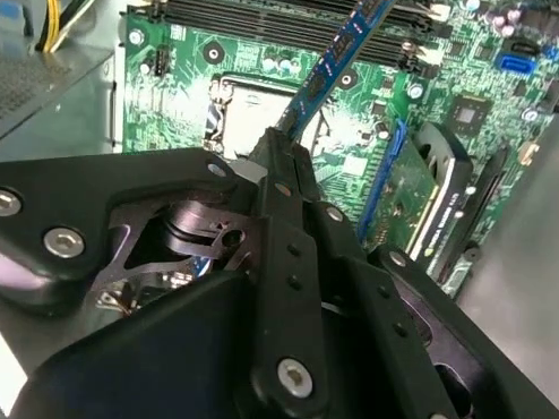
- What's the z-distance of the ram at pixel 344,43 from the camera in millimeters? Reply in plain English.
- The depth of the ram at pixel 344,43 is 163 millimeters.
